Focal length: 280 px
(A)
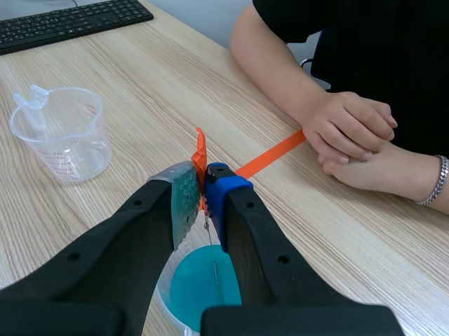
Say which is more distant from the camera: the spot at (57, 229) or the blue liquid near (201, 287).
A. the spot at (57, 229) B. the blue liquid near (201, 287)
A
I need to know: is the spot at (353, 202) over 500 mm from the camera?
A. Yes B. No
B
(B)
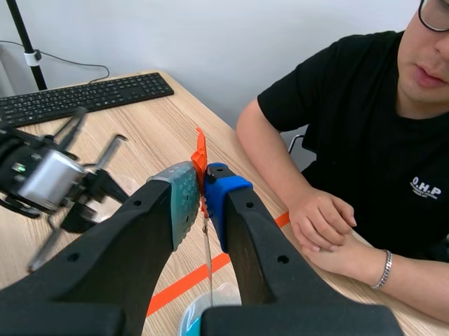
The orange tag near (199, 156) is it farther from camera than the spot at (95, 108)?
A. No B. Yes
A
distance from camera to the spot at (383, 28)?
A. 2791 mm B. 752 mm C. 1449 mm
B
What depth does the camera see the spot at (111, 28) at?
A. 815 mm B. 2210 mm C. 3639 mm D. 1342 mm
A
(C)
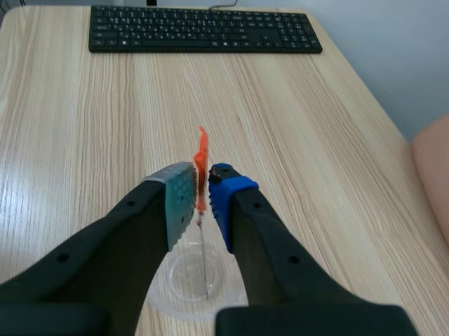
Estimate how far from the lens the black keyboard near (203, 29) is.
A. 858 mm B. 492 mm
B
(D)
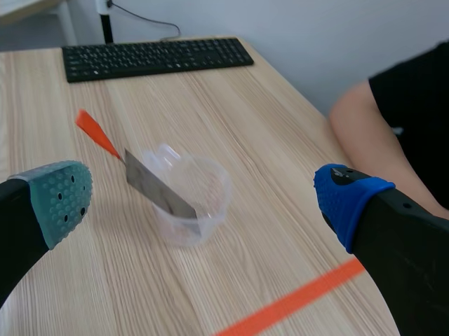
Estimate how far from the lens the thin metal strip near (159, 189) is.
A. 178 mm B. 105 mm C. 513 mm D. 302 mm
D
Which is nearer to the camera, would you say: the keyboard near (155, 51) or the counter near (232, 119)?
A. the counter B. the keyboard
A
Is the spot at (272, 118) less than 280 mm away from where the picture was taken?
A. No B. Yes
A
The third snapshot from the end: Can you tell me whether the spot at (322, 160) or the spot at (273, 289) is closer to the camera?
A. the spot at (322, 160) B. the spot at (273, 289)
B
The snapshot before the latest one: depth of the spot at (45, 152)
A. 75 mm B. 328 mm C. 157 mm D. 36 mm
B
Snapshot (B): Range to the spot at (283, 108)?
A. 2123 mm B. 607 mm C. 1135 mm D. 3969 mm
B
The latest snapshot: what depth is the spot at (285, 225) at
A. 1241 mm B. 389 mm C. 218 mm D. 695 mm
B
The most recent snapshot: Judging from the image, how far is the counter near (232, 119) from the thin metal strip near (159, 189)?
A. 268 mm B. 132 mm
A
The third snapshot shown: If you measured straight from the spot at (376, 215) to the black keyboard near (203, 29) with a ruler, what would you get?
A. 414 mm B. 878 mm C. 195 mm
A
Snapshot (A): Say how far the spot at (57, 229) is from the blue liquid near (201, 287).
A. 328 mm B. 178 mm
B
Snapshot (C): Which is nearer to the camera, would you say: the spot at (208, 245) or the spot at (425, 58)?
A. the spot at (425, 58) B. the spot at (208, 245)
B
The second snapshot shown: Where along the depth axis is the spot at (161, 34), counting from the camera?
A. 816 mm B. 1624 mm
A
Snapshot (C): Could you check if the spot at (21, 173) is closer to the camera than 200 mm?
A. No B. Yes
A
